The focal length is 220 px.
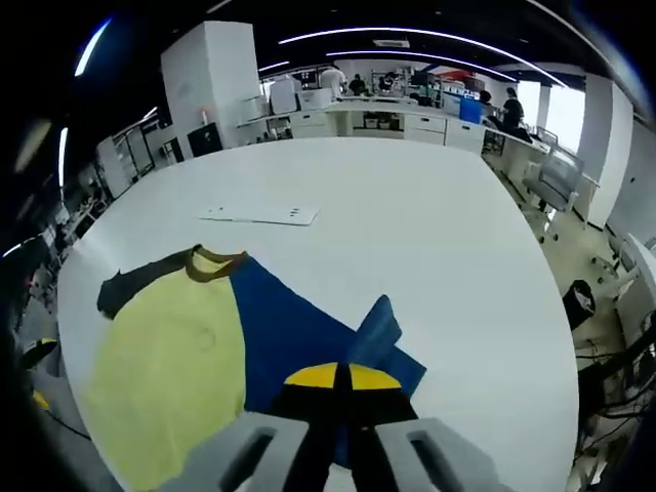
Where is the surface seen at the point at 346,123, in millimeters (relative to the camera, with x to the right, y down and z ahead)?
(118, -1849, 2428)

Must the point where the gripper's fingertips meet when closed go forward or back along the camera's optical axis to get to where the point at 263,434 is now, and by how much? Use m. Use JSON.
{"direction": "back", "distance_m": 0.076}

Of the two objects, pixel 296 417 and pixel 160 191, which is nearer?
pixel 296 417

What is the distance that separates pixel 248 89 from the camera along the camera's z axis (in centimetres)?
208.3

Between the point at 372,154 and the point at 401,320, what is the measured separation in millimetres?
553

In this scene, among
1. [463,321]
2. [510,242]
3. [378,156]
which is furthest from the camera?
[378,156]

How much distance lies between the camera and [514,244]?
0.963 ft

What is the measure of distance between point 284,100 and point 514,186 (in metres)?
2.972

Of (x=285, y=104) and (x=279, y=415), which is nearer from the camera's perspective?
(x=279, y=415)

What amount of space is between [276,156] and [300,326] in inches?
26.18

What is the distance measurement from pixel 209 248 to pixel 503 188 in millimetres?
723

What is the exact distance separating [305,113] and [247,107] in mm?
772

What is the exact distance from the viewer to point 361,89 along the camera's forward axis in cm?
392.9

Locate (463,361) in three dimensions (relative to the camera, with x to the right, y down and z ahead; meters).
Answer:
(0.132, 0.103, 0.183)

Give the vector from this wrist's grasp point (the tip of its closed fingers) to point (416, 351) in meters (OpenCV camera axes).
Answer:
(0.070, 0.035, 0.073)

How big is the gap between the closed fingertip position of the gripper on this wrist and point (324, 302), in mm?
129

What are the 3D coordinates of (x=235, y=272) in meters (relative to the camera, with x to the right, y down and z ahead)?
(-0.151, 0.013, 0.293)

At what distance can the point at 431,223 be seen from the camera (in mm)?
344

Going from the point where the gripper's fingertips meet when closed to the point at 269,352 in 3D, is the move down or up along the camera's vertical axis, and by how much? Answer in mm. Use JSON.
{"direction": "down", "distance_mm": 39}

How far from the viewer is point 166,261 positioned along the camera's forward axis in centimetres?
33.0

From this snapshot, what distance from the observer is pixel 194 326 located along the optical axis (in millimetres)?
230

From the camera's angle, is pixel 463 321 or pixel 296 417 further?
pixel 463 321

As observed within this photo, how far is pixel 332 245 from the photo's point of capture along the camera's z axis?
12.75 inches

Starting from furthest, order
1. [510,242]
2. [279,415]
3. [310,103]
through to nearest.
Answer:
[310,103], [510,242], [279,415]

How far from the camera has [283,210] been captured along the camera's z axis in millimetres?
405

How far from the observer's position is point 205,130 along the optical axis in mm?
1824

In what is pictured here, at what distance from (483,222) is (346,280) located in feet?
0.949
